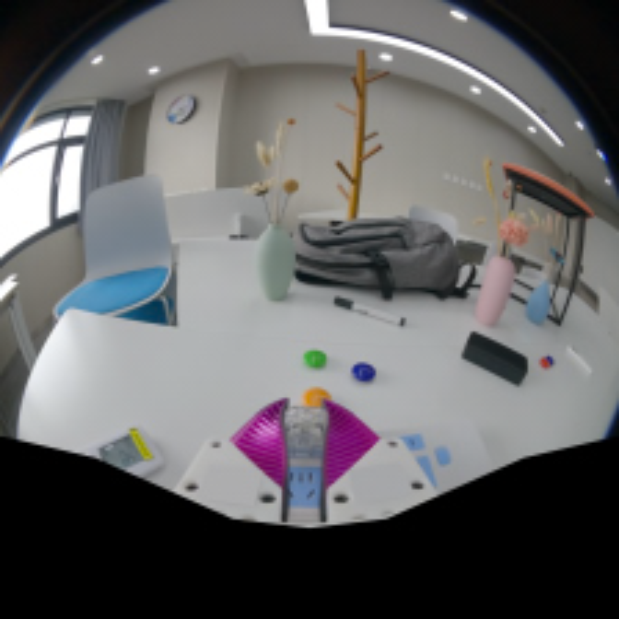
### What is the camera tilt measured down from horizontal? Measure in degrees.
Approximately 28 deg

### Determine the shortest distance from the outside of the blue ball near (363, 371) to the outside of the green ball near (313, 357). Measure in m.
Approximately 0.034 meters

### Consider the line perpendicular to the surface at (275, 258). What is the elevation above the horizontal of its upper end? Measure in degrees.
Approximately 5 deg

